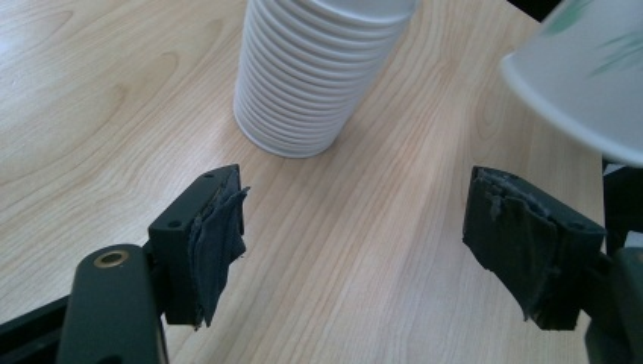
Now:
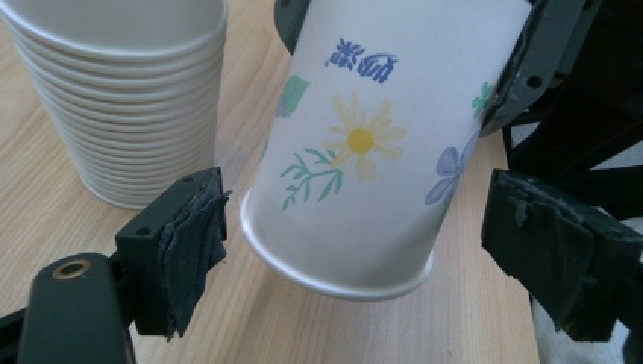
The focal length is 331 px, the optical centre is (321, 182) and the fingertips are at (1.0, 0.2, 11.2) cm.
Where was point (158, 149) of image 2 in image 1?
[322, 103]
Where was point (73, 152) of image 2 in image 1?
[242, 80]
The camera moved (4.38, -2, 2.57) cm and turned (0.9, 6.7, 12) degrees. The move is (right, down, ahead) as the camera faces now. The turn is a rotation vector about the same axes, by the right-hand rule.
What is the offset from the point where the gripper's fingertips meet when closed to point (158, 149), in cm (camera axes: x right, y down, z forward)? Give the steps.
In image 1: (322, 103)
Lens distortion: small
Corrected for the turn = (322, 103) rotated by (-0.9, -6.7, -12) degrees = (267, 113)
Shift in x = 267 - 158 = 109 px
Pixels from centre = 267 - 321 = -54 px
Depth = (focal length · move right - pixels from centre · move ahead) / shift = (331 · 4.38 - (-54) · 2.57) / 109 = (1449.78 - (-138.78)) / 109 = 1588.56 / 109 = 14.6 cm
Right of the camera = (x - centre x) · depth / focal length = (158 - 321) · 14.6 / 331 = -7.2 cm
Down from the camera = (y - centre y) · depth / focal length = (149 - 182) · 14.6 / 331 = -1.5 cm
From the fingertips = (right, down, depth) - fingertips = (-7.2, -1.5, 14.6) - (1.0, 0.2, 11.2) = (-8.2, -1.7, 3.4) cm
Is that point where the fingertips would close? no
